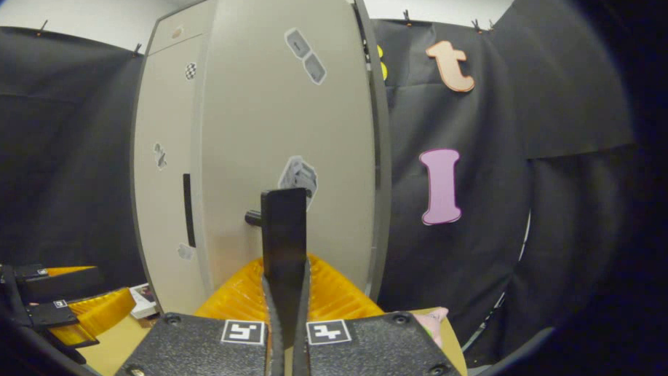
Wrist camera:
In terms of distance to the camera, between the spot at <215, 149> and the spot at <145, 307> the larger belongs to the spot at <145, 307>.
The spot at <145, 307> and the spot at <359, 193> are 31 inches apart.
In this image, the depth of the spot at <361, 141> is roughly 11 inches.
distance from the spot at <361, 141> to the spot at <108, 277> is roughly 50 inches
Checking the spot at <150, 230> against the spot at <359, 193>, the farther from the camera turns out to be the spot at <150, 230>.
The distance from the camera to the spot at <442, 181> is 33 inches.
